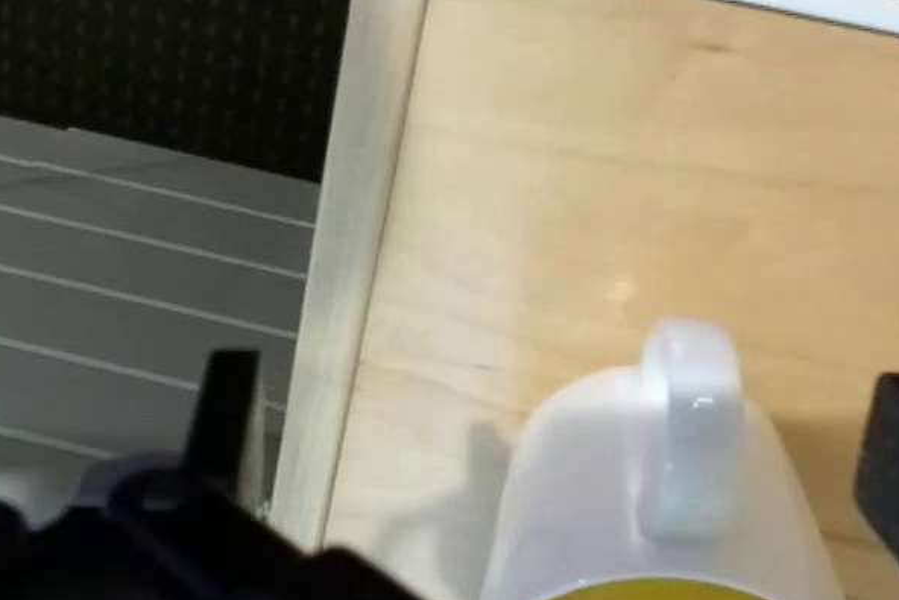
| the handle grasp width | 0.8 in |
| depth of the mug | 10.2 in |
| the handle real-world length | 2.1 in |
| the handle camera distance | 10.5 in |
